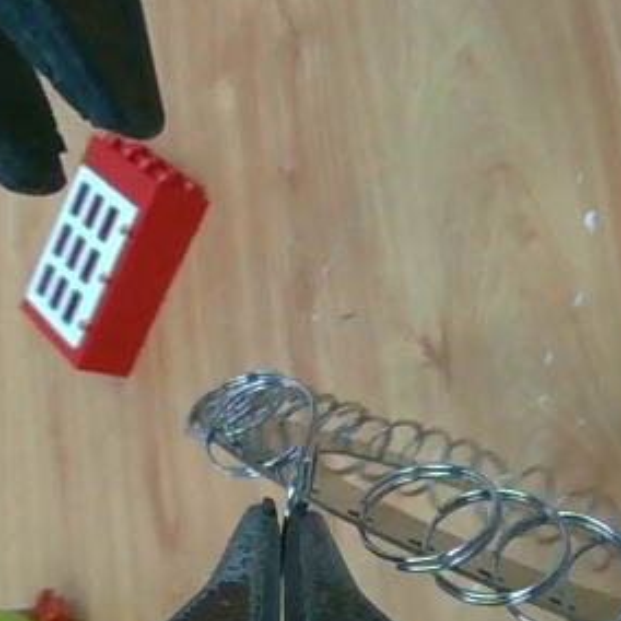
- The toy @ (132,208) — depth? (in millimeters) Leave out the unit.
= 423
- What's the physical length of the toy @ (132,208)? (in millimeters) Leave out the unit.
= 102
